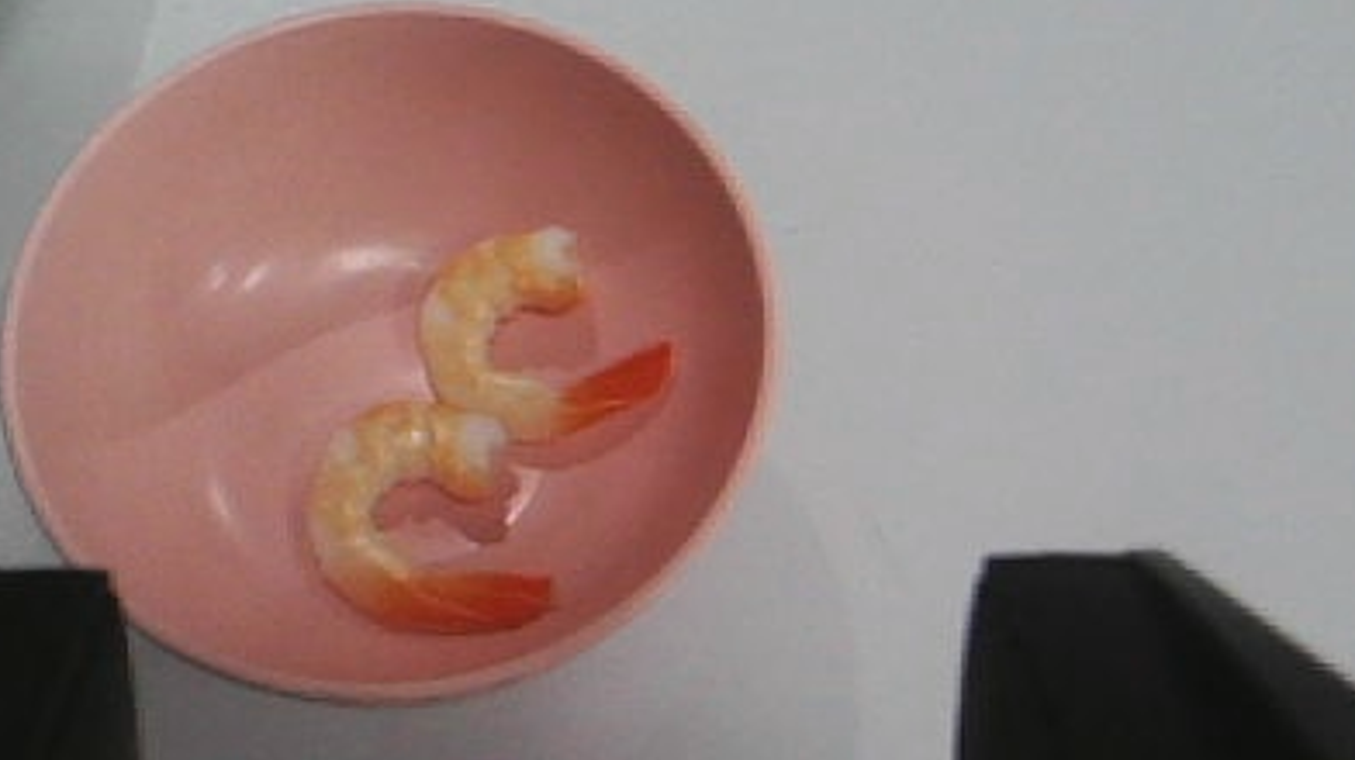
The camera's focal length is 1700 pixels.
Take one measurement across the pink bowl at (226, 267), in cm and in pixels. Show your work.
Actual size: about 13.3 cm
Opposite edges: (1, 354), (769, 354)
Apparent size = 769 - 1 = 768 px
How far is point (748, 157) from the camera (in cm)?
38.2
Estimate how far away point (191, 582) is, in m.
0.302
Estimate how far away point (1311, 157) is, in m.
0.381
